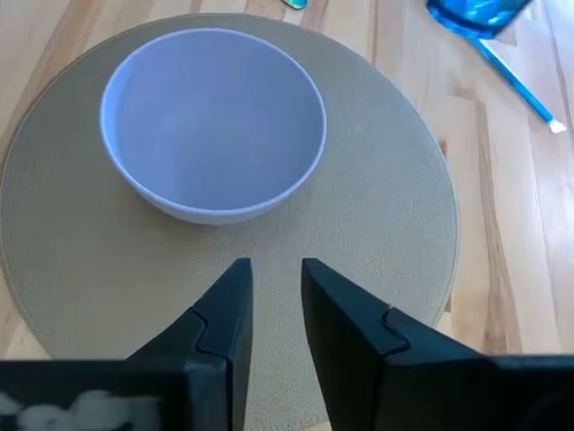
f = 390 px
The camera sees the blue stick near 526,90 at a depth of 43 cm.
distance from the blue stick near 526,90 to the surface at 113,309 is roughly 45 cm
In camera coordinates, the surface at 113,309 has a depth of 26 cm.
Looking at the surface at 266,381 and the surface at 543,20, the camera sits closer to the surface at 266,381.
